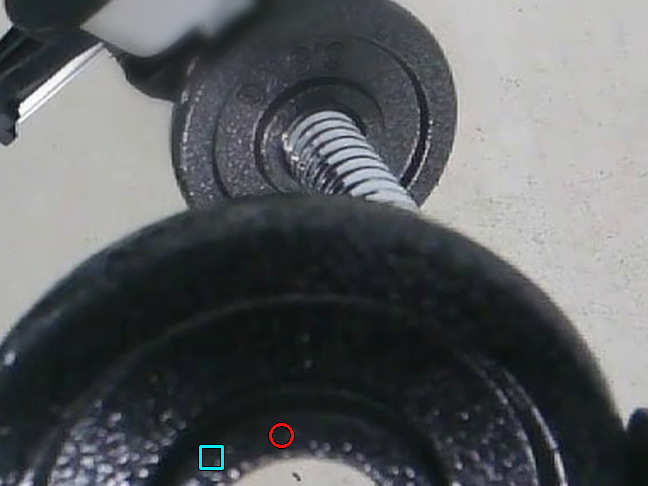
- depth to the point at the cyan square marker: 3.6 inches
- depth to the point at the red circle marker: 3.6 inches
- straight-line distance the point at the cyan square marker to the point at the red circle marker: 0.3 inches
